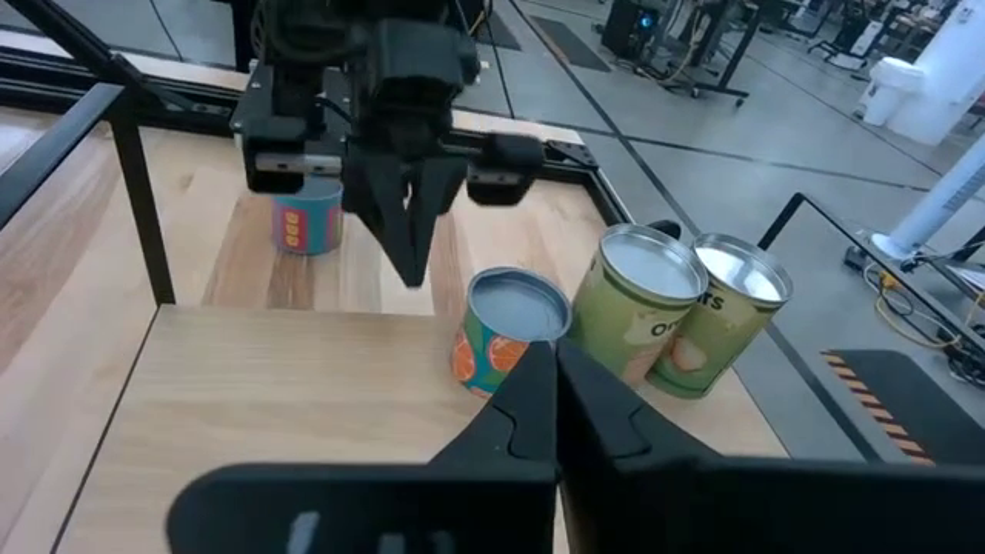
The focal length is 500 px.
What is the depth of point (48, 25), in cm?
43.9
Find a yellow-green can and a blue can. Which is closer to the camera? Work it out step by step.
Yellow-green can: at (750, 285), depth ~ 31.3 cm
Blue can: at (305, 210), depth ~ 40.4 cm
Depths: 31.3 < 40.4
Closer to the camera: yellow-green can
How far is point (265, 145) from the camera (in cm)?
28.0
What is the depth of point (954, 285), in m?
2.90
